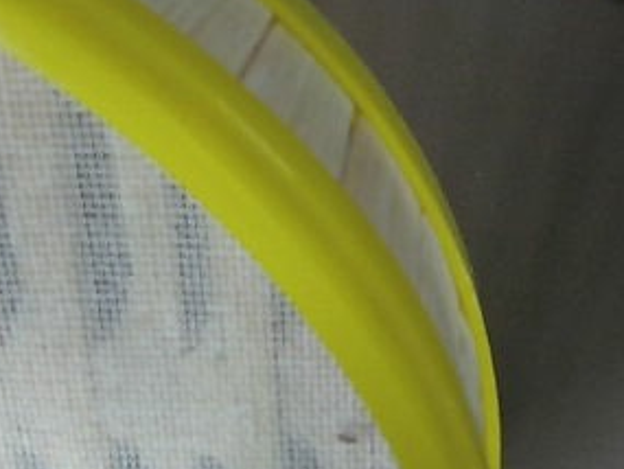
Query: Can you tell me which is farther away, the spot at (119, 158) or the spot at (266, 108)? Return JSON.
Result: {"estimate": "spot at (119, 158)"}
Query: Depth estimate for the spot at (467, 237), please. Give it in centimetres. Return JSON.
Result: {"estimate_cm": 25.2}
Query: I'm trying to tell which is farther from the camera, the spot at (605, 211) or the spot at (51, 62). Return JSON.
Result: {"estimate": "spot at (605, 211)"}
Query: Which one's further back, the spot at (141, 112) or the spot at (217, 307)? Return JSON.
Result: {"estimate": "spot at (217, 307)"}
Query: Please estimate how far the spot at (467, 237) lies from the spot at (141, 112). Give it in centimetres. Return JSON.
Result: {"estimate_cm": 15.7}
Query: If you measured straight from the spot at (605, 211) to the spot at (266, 108) with a ruler, what would you get? Give it in centimetres. Return JSON.
Result: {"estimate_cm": 15.2}
